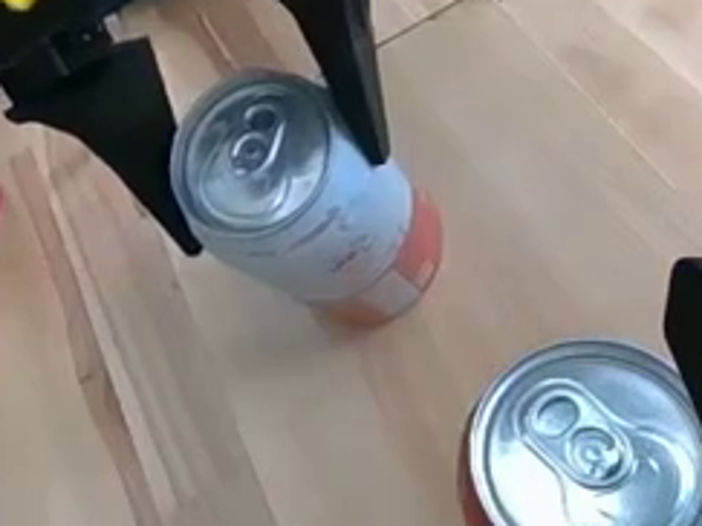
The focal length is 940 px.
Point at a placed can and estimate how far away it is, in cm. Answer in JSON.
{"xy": [316, 218], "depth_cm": 28.6}
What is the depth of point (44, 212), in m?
0.539
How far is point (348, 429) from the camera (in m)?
0.355
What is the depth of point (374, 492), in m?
0.338
